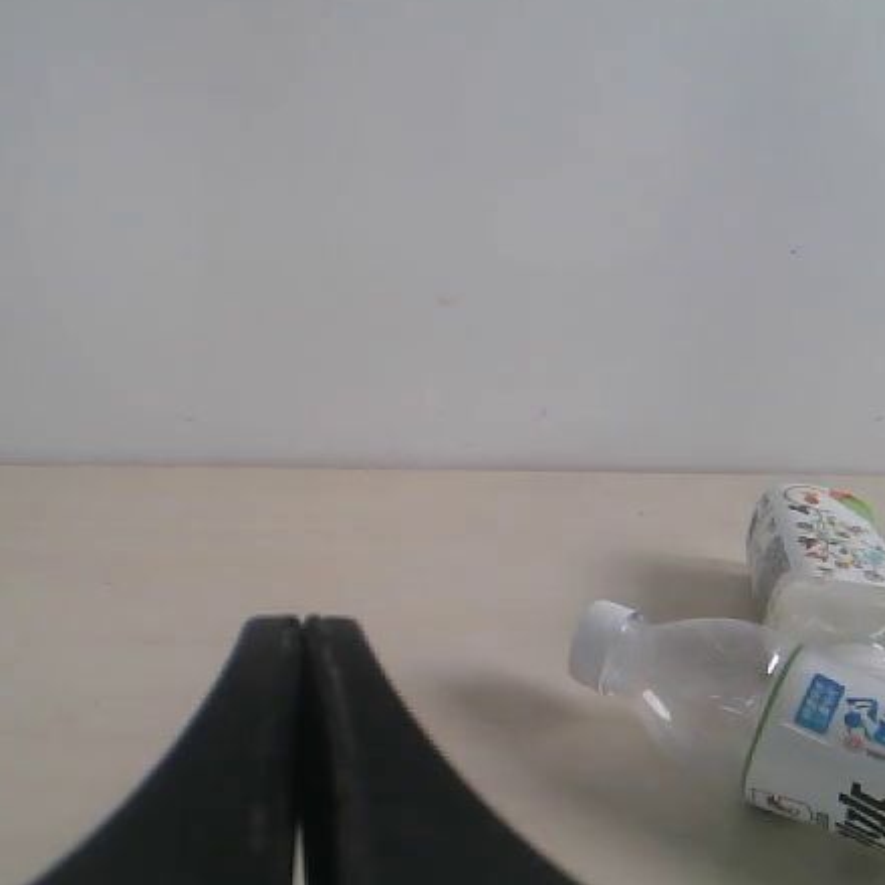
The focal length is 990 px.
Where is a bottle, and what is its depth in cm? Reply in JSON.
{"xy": [809, 730], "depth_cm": 35.3}
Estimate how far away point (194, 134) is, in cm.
59.6
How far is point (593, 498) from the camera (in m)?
0.68
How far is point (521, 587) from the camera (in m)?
0.57
